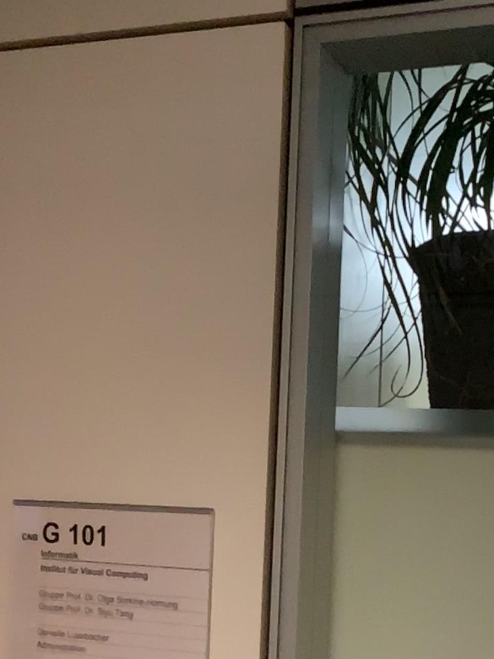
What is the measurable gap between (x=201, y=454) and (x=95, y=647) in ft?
0.69

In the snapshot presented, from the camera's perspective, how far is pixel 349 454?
3.45 ft

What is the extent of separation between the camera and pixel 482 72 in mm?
1230

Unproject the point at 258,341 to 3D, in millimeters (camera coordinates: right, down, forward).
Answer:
(10, 12, 980)

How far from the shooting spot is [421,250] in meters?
1.24

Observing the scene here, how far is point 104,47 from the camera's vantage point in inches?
42.8

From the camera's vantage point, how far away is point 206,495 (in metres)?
0.98

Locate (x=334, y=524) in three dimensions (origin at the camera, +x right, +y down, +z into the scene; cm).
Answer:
(9, 19, 105)

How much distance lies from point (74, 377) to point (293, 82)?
1.13 feet

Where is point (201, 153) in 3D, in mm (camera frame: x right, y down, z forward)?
(-41, -162, 1027)

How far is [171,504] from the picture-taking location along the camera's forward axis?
994mm

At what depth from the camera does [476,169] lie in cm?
120

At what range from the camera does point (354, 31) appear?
3.25 feet

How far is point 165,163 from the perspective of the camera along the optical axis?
1.04m
